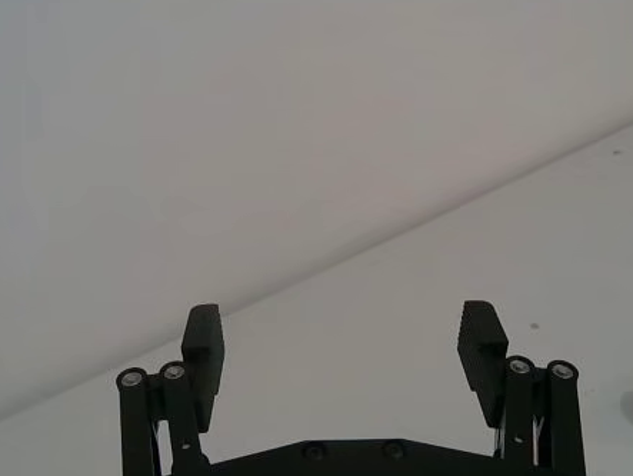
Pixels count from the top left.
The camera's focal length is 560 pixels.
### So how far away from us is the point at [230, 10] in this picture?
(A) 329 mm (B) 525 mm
(A) 329 mm

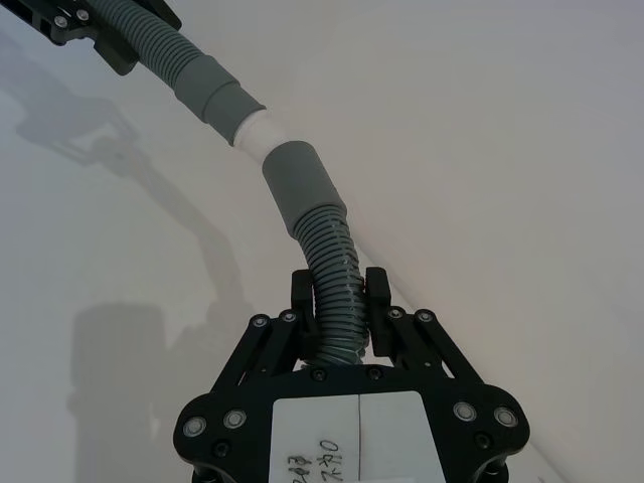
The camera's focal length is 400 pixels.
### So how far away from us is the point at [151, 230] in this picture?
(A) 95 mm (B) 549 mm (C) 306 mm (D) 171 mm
(C) 306 mm

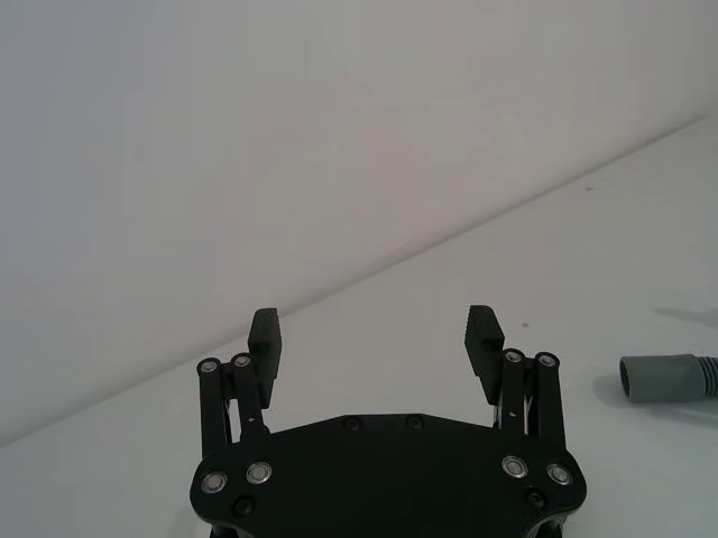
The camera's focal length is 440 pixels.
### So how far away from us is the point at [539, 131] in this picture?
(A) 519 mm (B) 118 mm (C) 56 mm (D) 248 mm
(A) 519 mm

